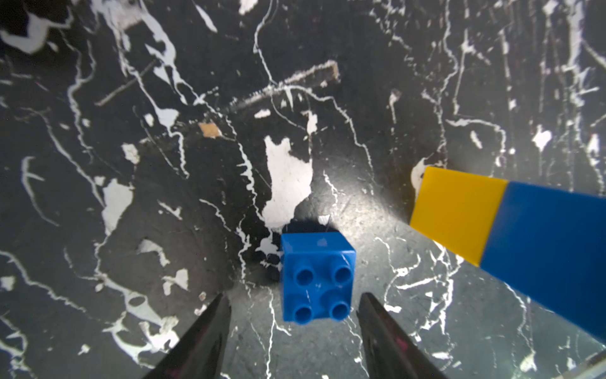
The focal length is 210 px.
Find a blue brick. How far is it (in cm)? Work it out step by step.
Pixel: (318, 258)
Edges: (280, 278), (353, 278)
Span in the image = 353 - 280 = 73 px
Physical span ≈ 3.0 cm
Distance = focal length * physical span / span in the image = 210 * 3.0 / 73 = 8.6 cm
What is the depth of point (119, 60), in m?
0.080
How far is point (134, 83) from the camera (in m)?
0.083
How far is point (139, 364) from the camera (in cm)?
10.6
